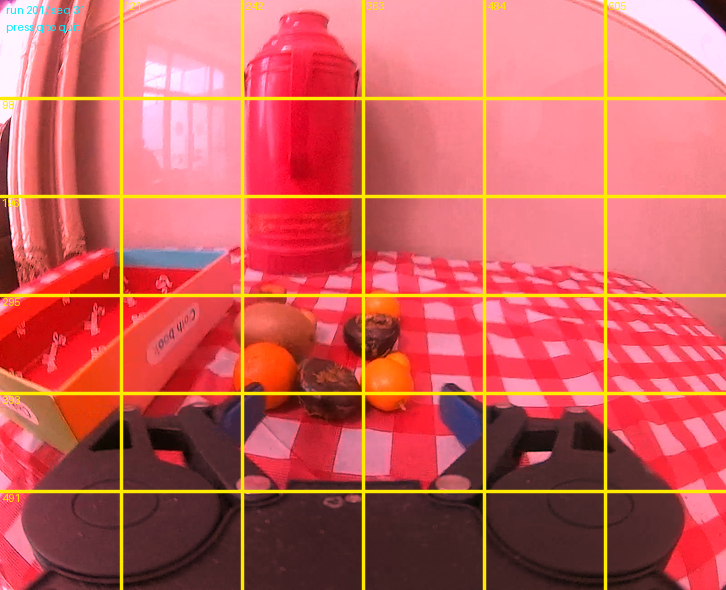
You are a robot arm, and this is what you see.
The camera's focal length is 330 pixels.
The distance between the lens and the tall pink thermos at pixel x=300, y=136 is 33cm.
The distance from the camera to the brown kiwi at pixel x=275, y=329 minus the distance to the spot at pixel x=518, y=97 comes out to -20cm.
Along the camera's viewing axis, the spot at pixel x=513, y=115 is 44cm out.
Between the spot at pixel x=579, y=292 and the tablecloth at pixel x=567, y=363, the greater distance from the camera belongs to the spot at pixel x=579, y=292.
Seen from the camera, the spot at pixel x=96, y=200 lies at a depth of 57cm.
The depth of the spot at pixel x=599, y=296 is 40cm.
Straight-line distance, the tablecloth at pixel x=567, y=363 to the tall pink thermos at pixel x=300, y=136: 35cm.
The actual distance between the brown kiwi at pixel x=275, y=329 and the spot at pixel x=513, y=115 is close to 50cm.
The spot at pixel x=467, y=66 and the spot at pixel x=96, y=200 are 79cm apart.
